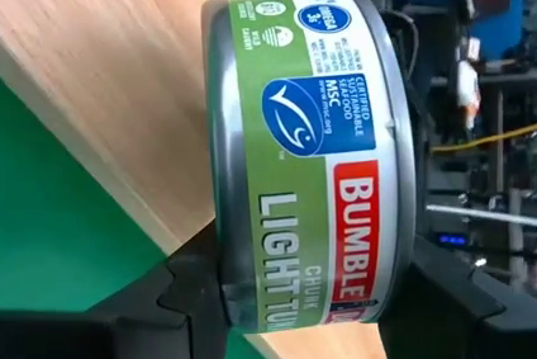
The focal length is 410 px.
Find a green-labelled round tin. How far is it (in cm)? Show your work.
Location: (305, 163)
Endpoints: (212, 166), (414, 148)
Span in the image = √((414 − 212)² + (166 − 148)²) = 203 px
True span ≈ 3.6 cm
Depth = focal length × true span ÷ span in the image = 410 × 3.6 ÷ 203 = 7.3 cm
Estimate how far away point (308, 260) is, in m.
0.07
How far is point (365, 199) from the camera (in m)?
0.07
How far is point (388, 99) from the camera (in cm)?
7.4
